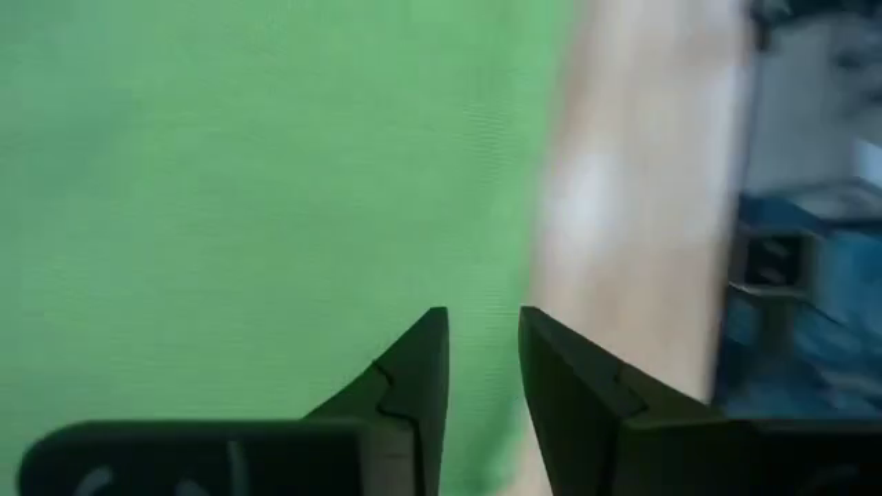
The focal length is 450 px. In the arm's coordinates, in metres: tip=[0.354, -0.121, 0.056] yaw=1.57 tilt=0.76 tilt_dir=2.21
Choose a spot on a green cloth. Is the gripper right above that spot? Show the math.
Green cloth: at (270, 152)
Spot straight below the gripper: (369, 316)
Error right in the image ≈ -0.035 m
Error up in the image ≈ 0.053 m
Image right, in the arm's axes = (cos(yaw), sin(yaw)) = (cos(1.57), sin(1.57)) = (0.001, 1.000)
Image up, in the arm's axes = (-sin(yaw), cos(yaw)) = (-1.000, 0.001)
Move = error right * image right + error up * image up = -0.035 * (0.001, 1.000) + 0.053 * (-1.000, 0.001) = (-0.053, -0.035) m
New position = tip + move = (0.354, -0.121) + (-0.053, -0.035) = (0.301, -0.156) m
Distance to move = sqrt((-0.053)^2 + (-0.035)^2) = 0.064 m
Lined up (within 0.02 m)? 0.064 >= 0.02, so no
